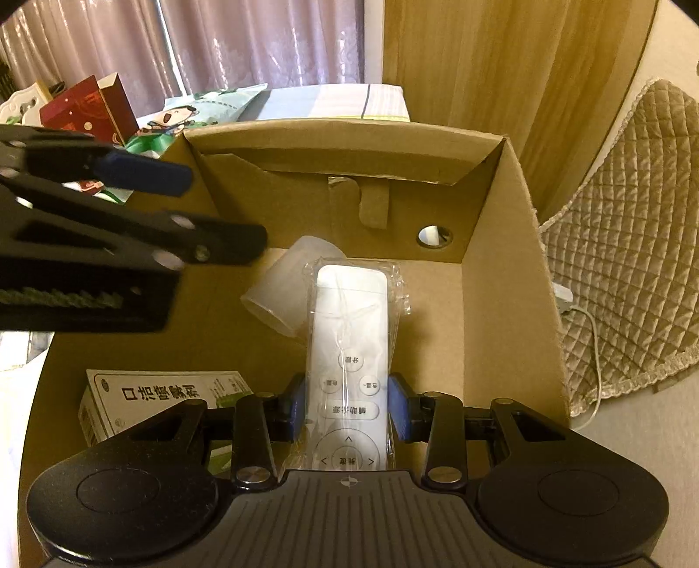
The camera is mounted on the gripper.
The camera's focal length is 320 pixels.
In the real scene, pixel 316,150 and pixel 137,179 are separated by 10.2 centimetres, point to point.
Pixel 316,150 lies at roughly 17.6 centimetres from the camera.
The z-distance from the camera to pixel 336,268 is 14.4 centimetres.
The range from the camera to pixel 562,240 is 55.8 centimetres.
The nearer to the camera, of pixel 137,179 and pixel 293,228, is pixel 137,179.
